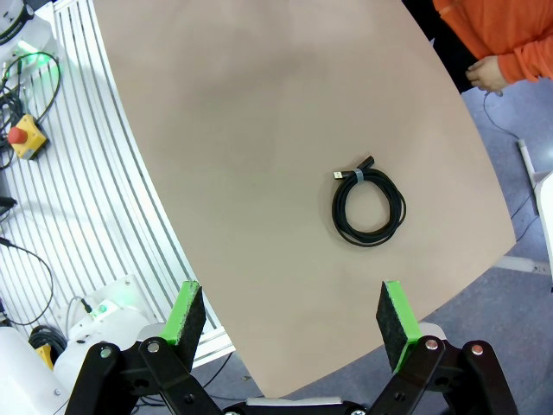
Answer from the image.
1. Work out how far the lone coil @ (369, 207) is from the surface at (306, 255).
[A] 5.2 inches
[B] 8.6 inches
[A]
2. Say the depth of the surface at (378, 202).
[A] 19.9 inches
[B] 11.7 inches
[A]
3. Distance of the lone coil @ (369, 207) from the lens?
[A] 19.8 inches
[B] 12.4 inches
[A]
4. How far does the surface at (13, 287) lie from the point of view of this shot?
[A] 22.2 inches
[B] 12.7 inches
[A]
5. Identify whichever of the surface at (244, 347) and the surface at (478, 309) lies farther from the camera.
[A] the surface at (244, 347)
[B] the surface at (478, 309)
[B]
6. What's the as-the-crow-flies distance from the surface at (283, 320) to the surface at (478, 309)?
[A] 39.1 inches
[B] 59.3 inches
[B]
